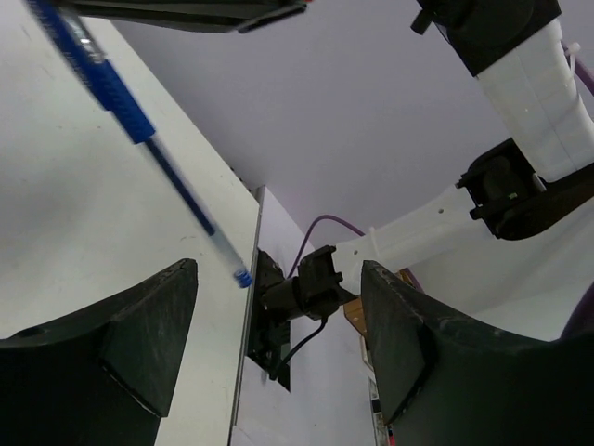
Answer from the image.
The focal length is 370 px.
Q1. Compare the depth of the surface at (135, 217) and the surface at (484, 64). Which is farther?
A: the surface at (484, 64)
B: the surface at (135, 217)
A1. B

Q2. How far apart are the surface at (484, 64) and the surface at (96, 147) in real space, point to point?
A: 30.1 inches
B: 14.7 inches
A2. B

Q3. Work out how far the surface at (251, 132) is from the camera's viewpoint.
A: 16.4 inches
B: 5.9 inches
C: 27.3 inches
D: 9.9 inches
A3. C

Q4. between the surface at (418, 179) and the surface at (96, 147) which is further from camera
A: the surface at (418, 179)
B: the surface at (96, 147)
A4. A

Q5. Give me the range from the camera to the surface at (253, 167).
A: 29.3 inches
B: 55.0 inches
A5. A

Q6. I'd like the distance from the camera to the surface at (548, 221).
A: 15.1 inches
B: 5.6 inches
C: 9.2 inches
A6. A

